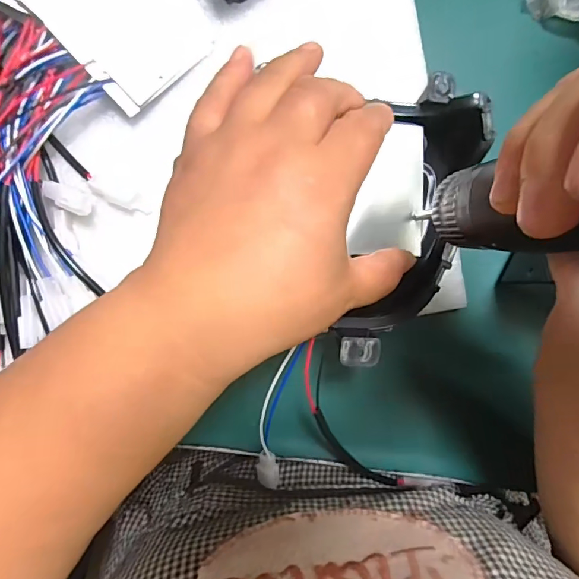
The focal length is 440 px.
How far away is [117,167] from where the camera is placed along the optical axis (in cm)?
26.8

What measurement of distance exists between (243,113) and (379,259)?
89 millimetres

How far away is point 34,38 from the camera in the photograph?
0.257 m

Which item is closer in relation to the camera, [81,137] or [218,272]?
[218,272]

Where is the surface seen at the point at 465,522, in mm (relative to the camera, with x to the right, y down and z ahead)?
(91, 121, 227)

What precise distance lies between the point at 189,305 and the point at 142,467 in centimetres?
8.1

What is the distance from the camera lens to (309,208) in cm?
16.4

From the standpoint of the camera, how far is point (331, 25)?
0.284 m

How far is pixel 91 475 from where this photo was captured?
16.9 cm

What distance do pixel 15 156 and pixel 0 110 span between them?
1.04 inches

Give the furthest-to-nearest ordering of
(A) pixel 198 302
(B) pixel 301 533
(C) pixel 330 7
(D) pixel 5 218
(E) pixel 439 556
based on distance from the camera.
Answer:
(C) pixel 330 7, (D) pixel 5 218, (B) pixel 301 533, (E) pixel 439 556, (A) pixel 198 302

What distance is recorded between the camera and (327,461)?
28.8cm

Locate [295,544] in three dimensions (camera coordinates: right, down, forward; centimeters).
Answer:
(0.3, 12.5, 21.7)

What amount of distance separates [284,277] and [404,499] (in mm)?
163

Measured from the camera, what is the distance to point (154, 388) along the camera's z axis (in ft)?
0.525

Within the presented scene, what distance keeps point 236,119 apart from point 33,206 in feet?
0.470

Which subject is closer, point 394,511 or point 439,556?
point 439,556

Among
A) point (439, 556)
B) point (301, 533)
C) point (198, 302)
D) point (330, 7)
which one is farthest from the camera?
point (330, 7)

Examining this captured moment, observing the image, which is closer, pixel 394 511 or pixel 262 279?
pixel 262 279

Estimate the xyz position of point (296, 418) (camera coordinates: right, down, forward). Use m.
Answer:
(0.005, 0.084, 0.287)

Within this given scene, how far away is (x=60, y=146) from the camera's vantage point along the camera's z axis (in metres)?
0.263

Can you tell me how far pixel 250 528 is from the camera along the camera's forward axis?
22.8 centimetres

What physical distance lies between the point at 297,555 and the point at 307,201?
0.166 m
